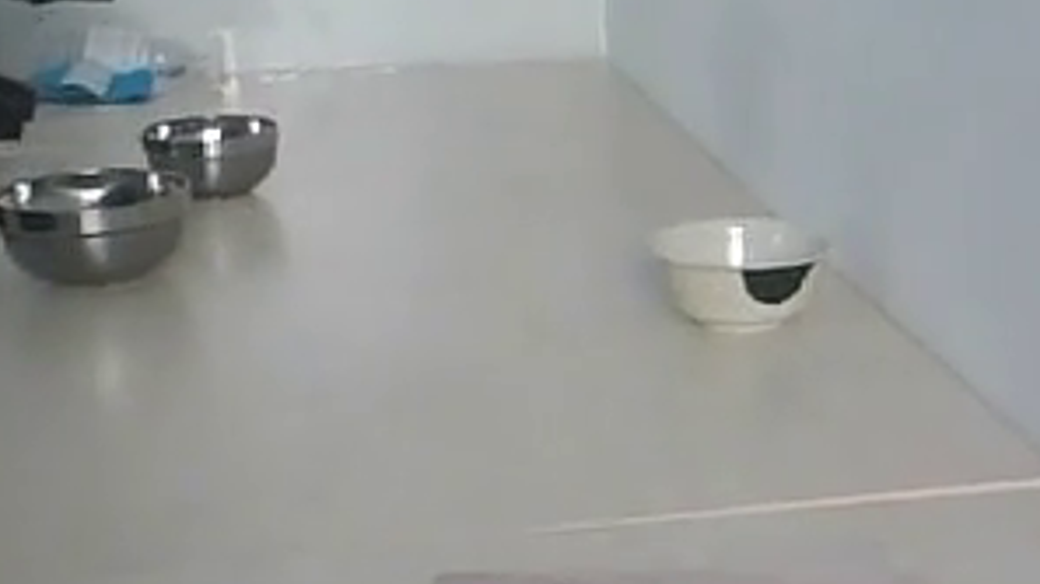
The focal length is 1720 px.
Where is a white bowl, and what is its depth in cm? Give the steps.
Location: (744, 274)
Endpoints: (670, 274), (814, 274)
Size in the image = 814 - 670 = 144 px
Actual size: about 9.6 cm
Distance = focal length * actual size / size in the image = 1720 * 9.6 / 144 = 114.7 cm
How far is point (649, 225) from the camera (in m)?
1.399
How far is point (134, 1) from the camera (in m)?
2.063
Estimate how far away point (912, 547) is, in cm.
83.9
